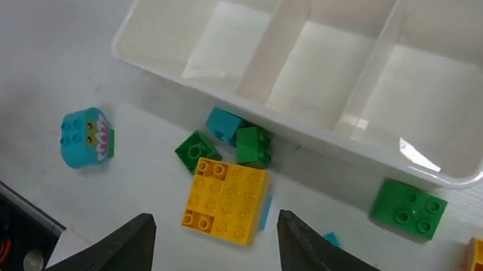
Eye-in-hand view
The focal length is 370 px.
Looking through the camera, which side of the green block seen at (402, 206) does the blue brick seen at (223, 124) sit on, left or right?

Left

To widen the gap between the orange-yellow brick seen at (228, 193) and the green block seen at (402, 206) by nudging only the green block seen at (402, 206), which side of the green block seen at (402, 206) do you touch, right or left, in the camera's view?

Left

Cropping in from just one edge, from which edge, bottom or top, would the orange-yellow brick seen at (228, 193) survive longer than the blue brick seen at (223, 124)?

Top

